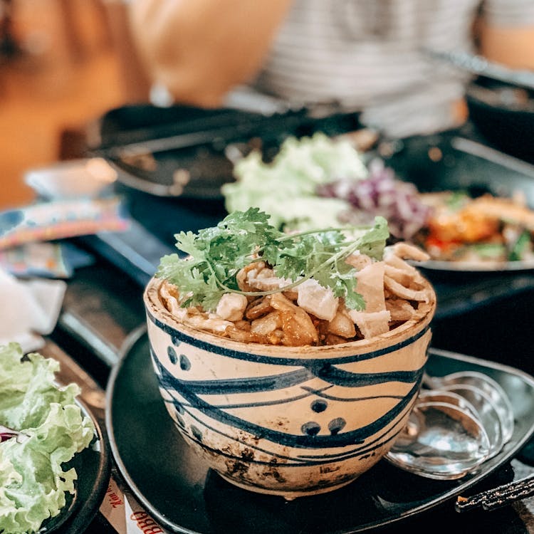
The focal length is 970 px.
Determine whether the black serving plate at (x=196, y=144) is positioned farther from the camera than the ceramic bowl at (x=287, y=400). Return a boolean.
True
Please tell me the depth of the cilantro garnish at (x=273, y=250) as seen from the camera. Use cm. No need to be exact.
Roughly 45 cm from the viewpoint.
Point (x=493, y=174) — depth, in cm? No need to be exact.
90 cm, roughly.
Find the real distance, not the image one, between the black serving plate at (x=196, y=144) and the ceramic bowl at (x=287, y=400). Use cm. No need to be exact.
The distance is about 52 cm.
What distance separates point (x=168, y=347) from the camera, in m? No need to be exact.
About 0.45 m.
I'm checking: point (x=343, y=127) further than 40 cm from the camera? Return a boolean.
True
